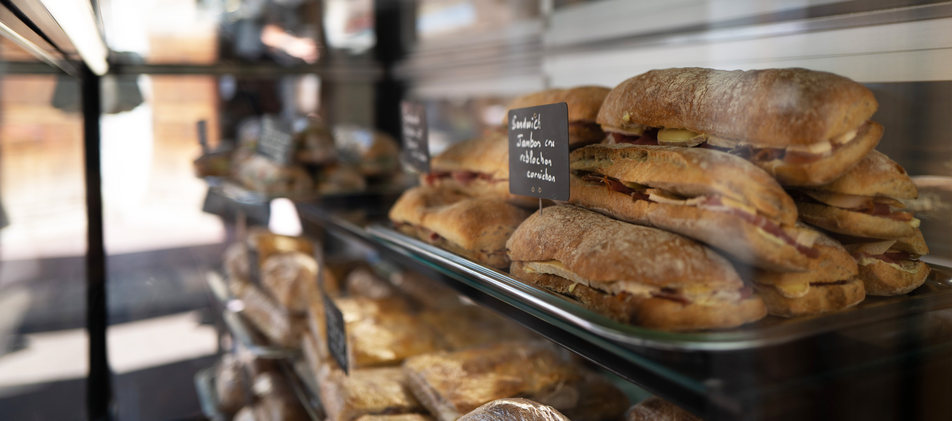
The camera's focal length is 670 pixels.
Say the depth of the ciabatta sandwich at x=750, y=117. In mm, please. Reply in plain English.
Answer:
Looking through the camera, the ciabatta sandwich at x=750, y=117 is about 486 mm away.
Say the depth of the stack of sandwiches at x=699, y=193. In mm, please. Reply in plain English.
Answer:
Looking through the camera, the stack of sandwiches at x=699, y=193 is about 484 mm away.
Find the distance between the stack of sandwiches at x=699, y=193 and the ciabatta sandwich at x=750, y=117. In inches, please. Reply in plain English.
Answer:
The straight-line distance between the stack of sandwiches at x=699, y=193 and the ciabatta sandwich at x=750, y=117 is 2.6 in.
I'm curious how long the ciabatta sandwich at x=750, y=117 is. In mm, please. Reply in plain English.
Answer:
From one end to the other, the ciabatta sandwich at x=750, y=117 is roughly 203 mm.
